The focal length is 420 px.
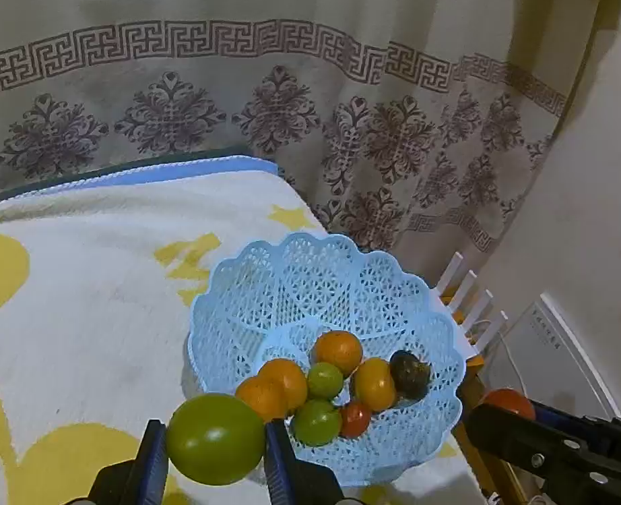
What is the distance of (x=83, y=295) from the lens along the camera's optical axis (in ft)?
1.08

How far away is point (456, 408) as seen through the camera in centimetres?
27.8

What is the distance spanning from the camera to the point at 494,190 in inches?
35.93

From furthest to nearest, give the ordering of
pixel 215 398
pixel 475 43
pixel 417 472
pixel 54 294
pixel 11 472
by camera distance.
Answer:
pixel 475 43
pixel 54 294
pixel 417 472
pixel 11 472
pixel 215 398

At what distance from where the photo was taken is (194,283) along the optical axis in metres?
0.36

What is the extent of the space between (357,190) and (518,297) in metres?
0.56

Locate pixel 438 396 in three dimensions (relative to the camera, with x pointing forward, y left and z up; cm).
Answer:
(30.3, -10.5, -10.7)

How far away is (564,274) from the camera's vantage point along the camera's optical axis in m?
0.84

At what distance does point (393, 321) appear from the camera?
1.196 ft

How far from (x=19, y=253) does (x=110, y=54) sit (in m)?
0.25

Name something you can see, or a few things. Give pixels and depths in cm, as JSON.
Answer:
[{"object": "green tomato", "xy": [215, 448], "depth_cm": 10.4}, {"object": "blue lattice basket", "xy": [388, 286], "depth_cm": 37.2}]

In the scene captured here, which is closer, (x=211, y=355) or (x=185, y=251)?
(x=211, y=355)

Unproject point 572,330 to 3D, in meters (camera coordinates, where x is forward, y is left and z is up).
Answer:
(0.828, -0.628, -0.143)

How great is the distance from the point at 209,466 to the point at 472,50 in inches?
30.63

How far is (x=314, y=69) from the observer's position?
0.54m

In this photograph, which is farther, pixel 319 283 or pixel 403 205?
pixel 403 205

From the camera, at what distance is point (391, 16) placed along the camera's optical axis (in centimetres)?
43.9

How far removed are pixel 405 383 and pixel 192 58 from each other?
0.42 meters
